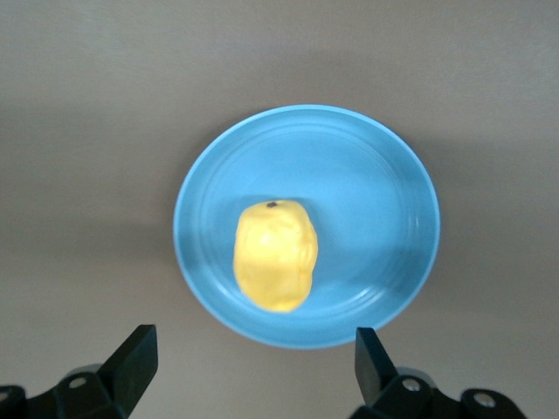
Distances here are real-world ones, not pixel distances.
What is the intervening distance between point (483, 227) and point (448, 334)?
0.106 metres

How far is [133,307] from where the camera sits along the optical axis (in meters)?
0.306

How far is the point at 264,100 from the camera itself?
245mm

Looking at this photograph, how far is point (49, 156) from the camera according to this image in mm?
261

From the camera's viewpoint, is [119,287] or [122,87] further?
[119,287]

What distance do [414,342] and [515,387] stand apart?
4.54 inches

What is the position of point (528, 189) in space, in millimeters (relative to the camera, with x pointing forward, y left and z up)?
(261, -193, 16)

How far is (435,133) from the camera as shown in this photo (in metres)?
0.249

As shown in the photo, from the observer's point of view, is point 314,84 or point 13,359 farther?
point 13,359

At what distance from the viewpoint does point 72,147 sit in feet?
0.850

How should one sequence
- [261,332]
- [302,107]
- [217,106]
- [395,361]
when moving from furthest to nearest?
[395,361] > [261,332] > [217,106] > [302,107]

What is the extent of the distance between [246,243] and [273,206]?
31mm

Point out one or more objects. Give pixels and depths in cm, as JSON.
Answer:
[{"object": "light-blue plate", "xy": [367, 191], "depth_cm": 25.7}]

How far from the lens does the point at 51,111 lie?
25.0 cm

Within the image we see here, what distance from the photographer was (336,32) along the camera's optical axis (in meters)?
0.229

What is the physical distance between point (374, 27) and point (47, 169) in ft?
0.877

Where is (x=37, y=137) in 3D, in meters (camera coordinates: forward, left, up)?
(0.257, 0.187, 0.056)

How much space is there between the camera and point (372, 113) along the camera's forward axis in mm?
246
